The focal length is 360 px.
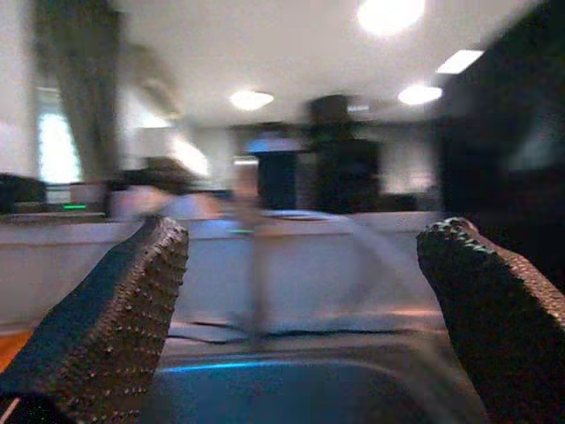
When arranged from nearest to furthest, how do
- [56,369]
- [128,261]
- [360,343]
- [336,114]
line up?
[56,369] < [128,261] < [360,343] < [336,114]

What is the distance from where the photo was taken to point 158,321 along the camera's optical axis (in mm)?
78

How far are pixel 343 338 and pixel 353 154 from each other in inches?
13.76

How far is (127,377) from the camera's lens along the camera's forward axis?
0.06 metres

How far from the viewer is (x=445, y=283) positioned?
88mm

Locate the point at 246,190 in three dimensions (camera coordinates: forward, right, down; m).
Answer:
(0.428, -0.041, -0.020)

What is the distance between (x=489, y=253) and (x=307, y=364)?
51.8 centimetres

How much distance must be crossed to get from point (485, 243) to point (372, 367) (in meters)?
0.51

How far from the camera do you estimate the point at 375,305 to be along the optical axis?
24.84 inches

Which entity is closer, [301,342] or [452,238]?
[452,238]

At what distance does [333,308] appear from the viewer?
62.7 centimetres

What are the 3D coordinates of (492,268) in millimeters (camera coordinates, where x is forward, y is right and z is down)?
(72, 43, 13)

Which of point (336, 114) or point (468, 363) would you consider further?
point (336, 114)

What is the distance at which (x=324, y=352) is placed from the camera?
57.0 cm

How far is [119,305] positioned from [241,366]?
0.53m

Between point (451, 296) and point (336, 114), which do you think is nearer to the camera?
point (451, 296)

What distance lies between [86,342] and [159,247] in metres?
0.03

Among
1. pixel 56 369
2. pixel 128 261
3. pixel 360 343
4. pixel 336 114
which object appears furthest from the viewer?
pixel 336 114

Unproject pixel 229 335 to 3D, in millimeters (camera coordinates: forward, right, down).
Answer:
(610, -89, 220)

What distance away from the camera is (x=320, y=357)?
559 millimetres

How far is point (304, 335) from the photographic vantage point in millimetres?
627

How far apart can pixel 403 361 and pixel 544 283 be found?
0.53m

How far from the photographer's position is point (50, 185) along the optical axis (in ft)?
2.69
